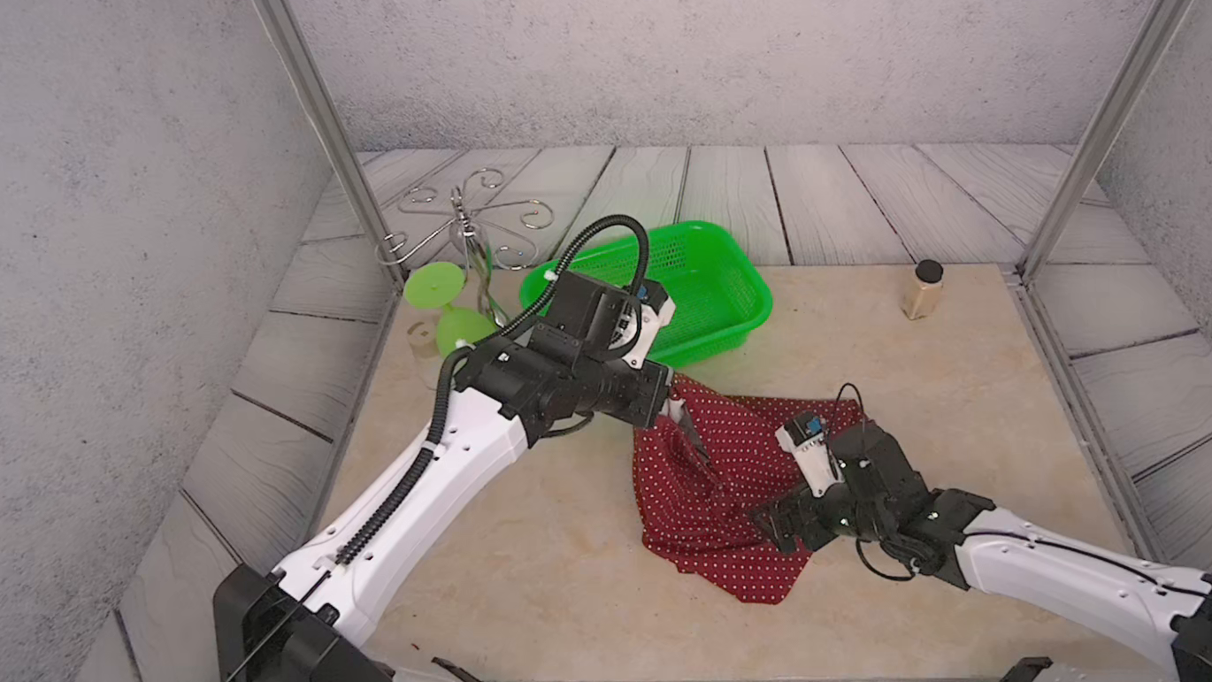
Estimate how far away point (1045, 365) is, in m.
1.109
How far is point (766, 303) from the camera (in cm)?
106.8
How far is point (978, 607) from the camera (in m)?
0.849
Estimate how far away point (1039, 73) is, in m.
0.990
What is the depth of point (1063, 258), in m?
1.179
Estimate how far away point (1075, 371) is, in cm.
114.1
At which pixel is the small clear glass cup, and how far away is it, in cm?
(423, 341), 99.9 cm
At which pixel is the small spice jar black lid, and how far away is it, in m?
(918, 303), 1.124 m
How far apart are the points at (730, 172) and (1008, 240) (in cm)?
54.1
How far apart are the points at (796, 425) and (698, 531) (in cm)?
22.2
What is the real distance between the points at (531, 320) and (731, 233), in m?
0.674
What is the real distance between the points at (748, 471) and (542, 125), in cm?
61.7
